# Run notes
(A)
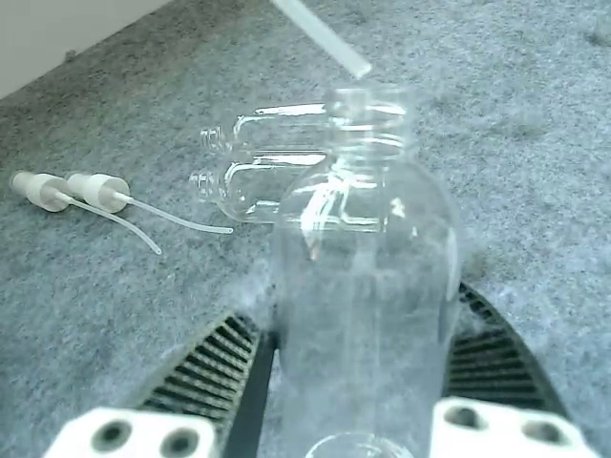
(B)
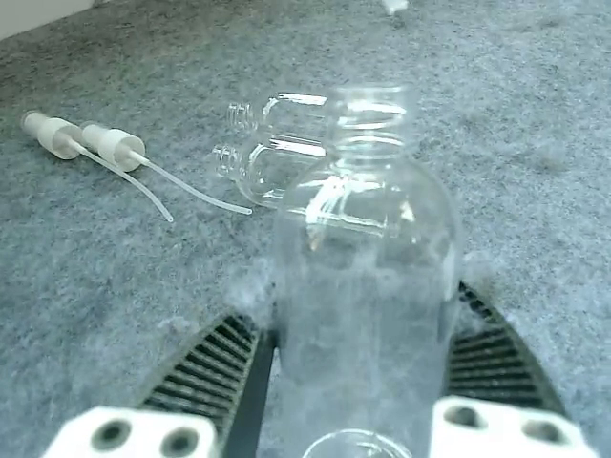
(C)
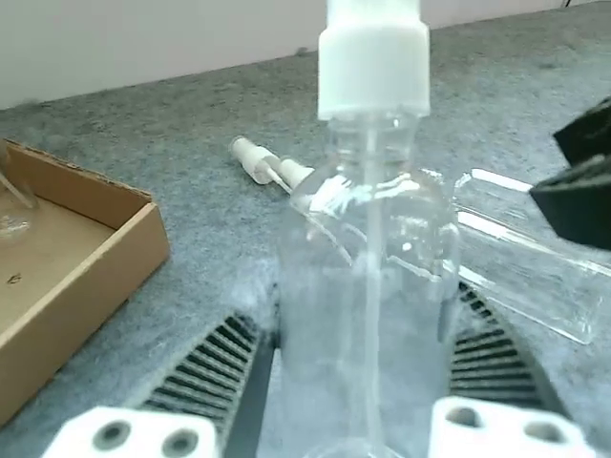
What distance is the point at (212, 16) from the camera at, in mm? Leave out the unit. 410
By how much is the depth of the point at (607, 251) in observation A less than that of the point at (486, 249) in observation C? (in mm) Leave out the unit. 60
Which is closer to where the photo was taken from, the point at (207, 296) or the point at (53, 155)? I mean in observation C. point at (207, 296)
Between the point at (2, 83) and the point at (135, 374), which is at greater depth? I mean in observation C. point at (2, 83)
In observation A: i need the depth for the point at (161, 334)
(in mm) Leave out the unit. 216
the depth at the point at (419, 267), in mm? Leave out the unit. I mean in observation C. 94
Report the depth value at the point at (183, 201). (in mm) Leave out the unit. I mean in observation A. 274
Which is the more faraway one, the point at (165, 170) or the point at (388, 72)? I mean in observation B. point at (388, 72)
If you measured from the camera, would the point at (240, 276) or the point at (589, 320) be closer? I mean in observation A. point at (589, 320)
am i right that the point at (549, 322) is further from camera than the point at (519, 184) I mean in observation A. no
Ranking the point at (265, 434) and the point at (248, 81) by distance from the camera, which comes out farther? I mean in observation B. point at (248, 81)
